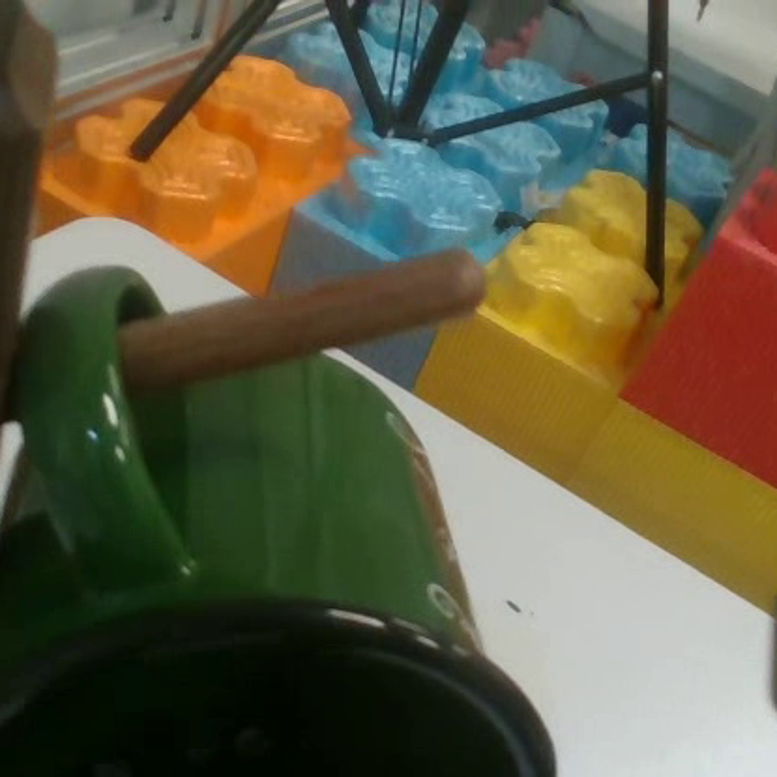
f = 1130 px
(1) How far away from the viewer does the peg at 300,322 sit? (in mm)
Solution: Approx. 139mm
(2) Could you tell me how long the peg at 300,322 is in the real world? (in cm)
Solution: Approx. 4.6cm
